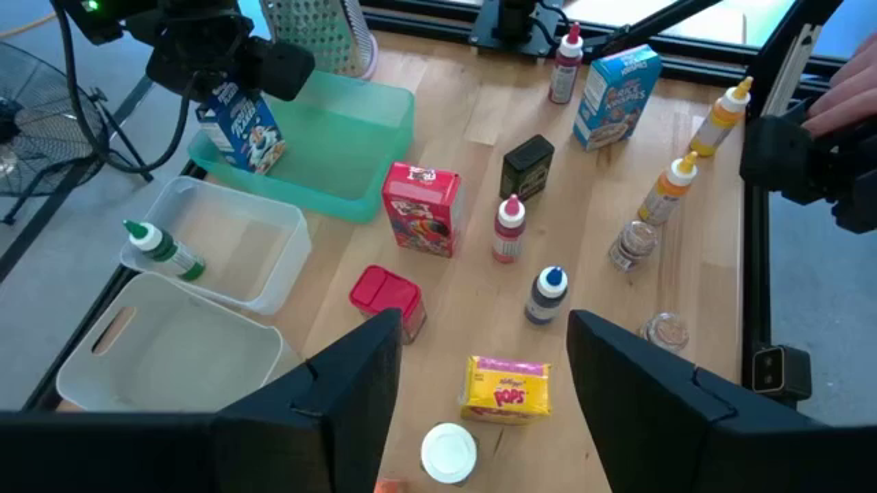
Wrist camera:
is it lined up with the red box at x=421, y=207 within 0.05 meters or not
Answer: no
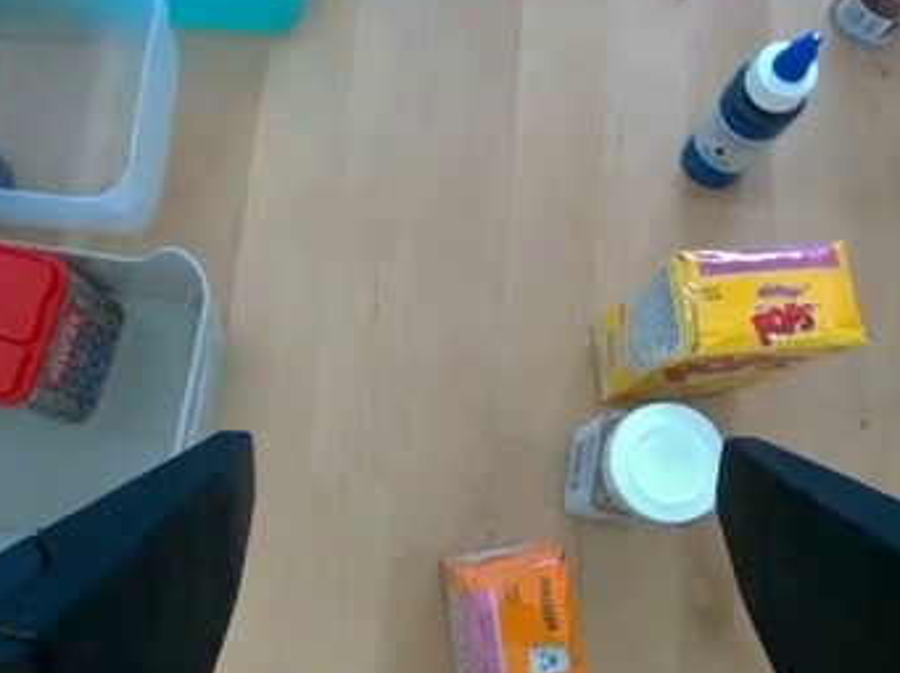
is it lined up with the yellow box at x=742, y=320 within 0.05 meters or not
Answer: no
